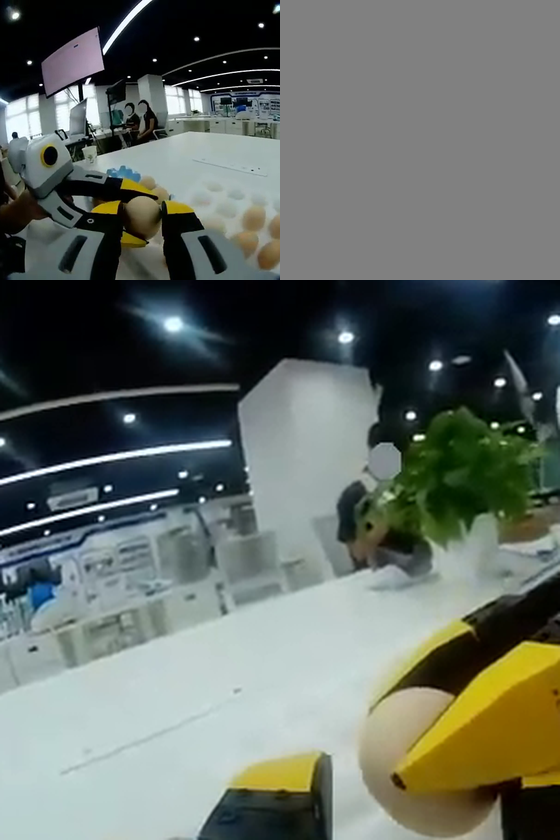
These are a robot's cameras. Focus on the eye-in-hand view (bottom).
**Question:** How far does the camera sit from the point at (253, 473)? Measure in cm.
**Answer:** 409.5 cm.

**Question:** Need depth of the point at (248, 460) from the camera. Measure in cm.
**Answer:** 413.5 cm.

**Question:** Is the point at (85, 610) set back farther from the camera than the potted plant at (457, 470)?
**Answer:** Yes.

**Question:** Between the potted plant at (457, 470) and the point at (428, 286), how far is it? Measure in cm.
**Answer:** 312.2 cm.

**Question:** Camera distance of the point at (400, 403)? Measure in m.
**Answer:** 4.182 m.

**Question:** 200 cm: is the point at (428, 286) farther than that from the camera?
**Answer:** Yes.

